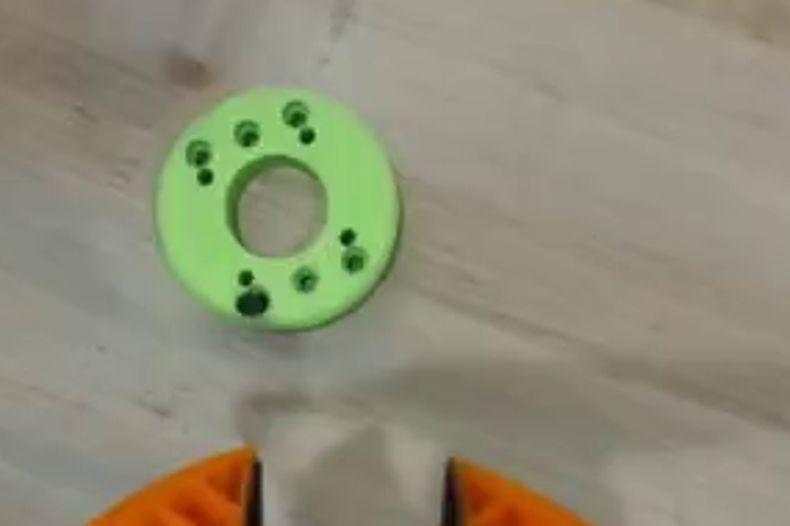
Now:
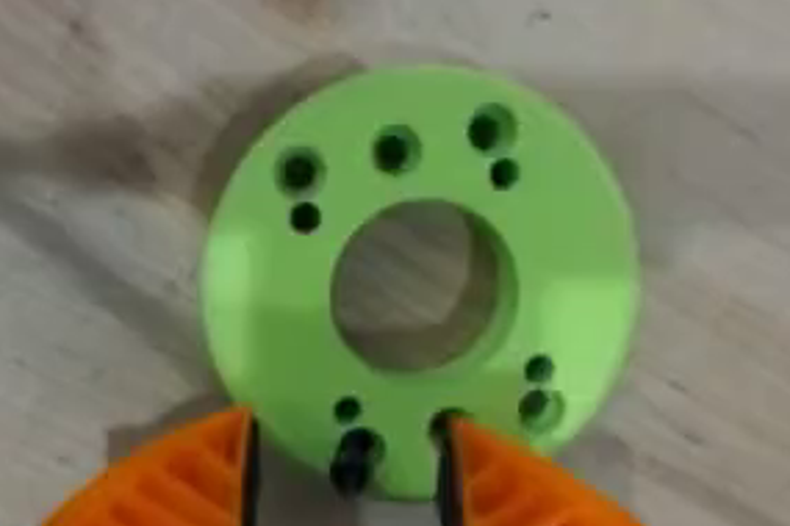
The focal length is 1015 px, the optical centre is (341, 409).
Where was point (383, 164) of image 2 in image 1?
[242, 142]
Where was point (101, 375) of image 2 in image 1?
[115, 295]
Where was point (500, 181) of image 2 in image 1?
[306, 140]
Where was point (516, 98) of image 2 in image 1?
[308, 96]
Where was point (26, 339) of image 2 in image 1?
[72, 281]
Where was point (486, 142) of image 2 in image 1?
[296, 122]
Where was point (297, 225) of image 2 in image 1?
[202, 181]
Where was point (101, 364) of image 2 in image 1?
[114, 289]
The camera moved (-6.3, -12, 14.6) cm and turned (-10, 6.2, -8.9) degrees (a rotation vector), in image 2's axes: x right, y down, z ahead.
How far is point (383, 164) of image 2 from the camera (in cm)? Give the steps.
In image 1: (242, 142)
Lens distortion: small
With the camera's turn undone = (242, 142) rotated by (10, -6.2, 8.9) degrees = (180, -86)
Parallax in y = -86 − 164 = -250 px
Pixels from centre = -86 − 409 = -495 px
Depth = (focal length × move down − pixels from centre × move ahead) ÷ parallax = (1015 × (-12) − (-495) × 14.6) ÷ (-250) = (-12180 − (-7227)) ÷ (-250) = -4953 ÷ (-250) = 19.8 cm
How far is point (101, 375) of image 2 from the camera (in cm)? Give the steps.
In image 1: (115, 295)
Lens distortion: small
With the camera's turn undone = (115, 295) rotated by (10, -6.2, 8.9) degrees = (22, 59)
Parallax in y = 59 − 375 = -316 px
Pixels from centre = 59 − 409 = -350 px
Depth = (focal length × move down − pixels from centre × move ahead) ÷ parallax = (1015 × (-12) − (-350) × 14.6) ÷ (-316) = (-12180 − (-5110)) ÷ (-316) = -7070 ÷ (-316) = 22.4 cm
